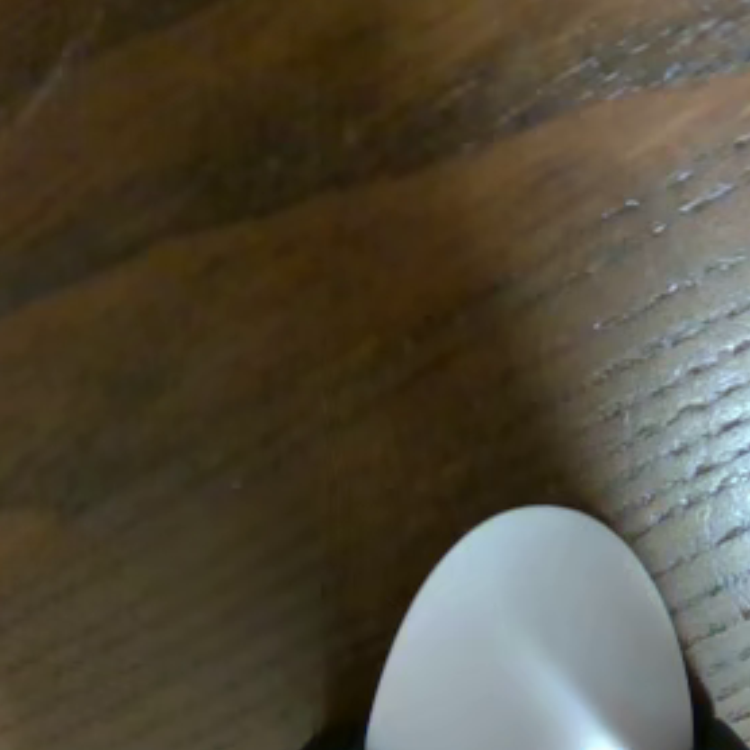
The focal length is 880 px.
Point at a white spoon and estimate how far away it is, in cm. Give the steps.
Location: (532, 700)
Edges: (370, 724), (691, 724)
Size in the image = 691 - 370 = 321 px
True size ≈ 3.2 cm
Distance from the camera = focal length × true size / size in the image = 880 × 3.2 / 321 = 8.8 cm
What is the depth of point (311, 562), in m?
0.086
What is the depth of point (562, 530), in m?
0.083
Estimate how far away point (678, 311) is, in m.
0.077
